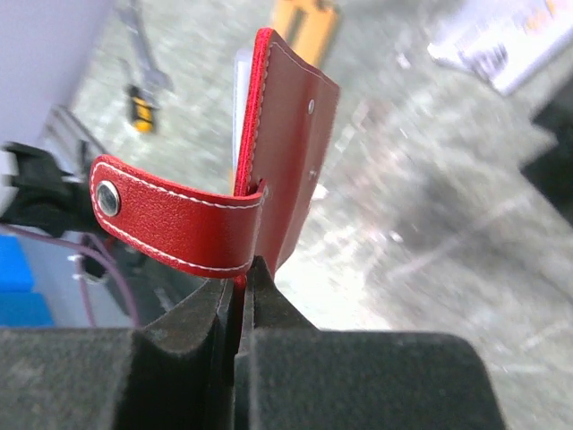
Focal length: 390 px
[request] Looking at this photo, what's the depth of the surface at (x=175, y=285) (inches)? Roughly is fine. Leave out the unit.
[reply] 17
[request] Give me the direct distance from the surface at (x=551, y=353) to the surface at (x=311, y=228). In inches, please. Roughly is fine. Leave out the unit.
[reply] 7
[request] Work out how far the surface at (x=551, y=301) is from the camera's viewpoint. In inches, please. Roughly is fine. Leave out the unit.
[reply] 10
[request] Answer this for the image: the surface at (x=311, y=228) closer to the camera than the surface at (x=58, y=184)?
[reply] Yep.
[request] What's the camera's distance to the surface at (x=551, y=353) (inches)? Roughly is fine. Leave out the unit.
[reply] 10
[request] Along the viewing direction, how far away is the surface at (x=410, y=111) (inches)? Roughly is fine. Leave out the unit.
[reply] 12
